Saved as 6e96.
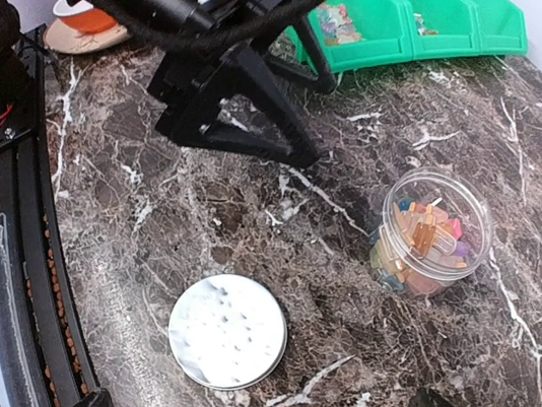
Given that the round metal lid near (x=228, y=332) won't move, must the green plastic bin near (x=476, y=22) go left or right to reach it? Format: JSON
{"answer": "left"}
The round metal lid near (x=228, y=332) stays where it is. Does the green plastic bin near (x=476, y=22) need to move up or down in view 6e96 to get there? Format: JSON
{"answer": "down"}
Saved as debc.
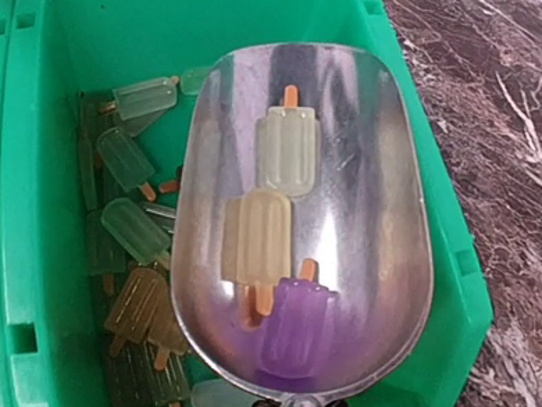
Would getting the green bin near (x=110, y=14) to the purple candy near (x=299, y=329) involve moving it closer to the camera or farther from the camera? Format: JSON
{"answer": "closer"}
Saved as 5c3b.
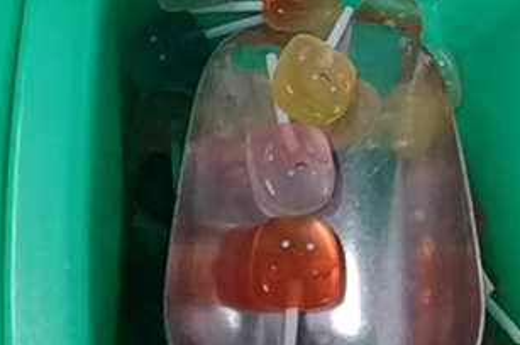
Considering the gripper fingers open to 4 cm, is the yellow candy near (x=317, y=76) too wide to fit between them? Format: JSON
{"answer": false}
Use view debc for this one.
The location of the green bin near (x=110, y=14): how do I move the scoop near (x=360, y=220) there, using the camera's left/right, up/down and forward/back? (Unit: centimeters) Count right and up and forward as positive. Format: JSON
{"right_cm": -8.4, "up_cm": 7.1, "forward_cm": 5.0}
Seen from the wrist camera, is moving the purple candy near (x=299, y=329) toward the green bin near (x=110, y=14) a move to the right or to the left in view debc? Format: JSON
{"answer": "left"}
